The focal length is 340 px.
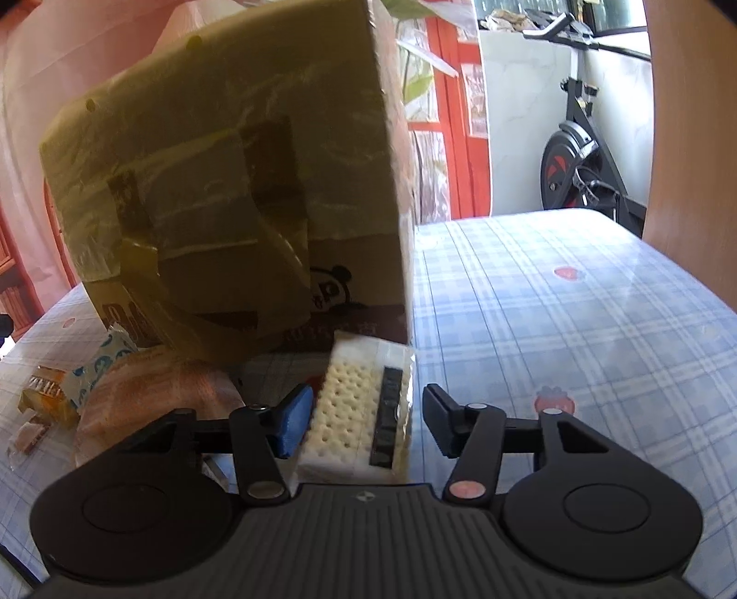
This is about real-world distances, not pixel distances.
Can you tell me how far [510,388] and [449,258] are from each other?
17.2 cm

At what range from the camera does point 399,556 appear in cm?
4.0

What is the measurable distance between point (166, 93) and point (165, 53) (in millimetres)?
25

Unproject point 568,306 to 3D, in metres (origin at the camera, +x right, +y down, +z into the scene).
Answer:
(0.156, 0.001, 0.232)

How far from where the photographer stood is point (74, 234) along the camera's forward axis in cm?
20.5

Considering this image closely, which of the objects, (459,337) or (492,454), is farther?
(459,337)

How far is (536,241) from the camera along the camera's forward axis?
334mm

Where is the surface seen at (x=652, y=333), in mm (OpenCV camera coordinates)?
(210, 20, 186)

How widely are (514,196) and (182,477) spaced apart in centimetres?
167.9

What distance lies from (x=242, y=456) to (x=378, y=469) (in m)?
0.056

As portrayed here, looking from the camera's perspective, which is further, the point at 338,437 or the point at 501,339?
the point at 501,339

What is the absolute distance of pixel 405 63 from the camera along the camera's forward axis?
478mm

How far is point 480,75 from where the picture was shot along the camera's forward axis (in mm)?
512

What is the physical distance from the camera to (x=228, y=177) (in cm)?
16.8

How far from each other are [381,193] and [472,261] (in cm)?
17.5

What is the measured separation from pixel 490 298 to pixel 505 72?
147.7cm

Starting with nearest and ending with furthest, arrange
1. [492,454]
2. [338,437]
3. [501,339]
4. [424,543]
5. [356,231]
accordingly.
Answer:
1. [424,543]
2. [492,454]
3. [338,437]
4. [356,231]
5. [501,339]

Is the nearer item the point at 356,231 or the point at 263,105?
the point at 263,105

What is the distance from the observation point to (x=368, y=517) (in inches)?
1.94

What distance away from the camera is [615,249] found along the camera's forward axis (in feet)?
0.980

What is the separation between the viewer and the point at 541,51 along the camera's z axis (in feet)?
3.532

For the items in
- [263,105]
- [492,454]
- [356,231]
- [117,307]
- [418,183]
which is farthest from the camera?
[418,183]

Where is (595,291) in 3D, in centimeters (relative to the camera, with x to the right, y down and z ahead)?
(19.3, -1.2, 24.1)
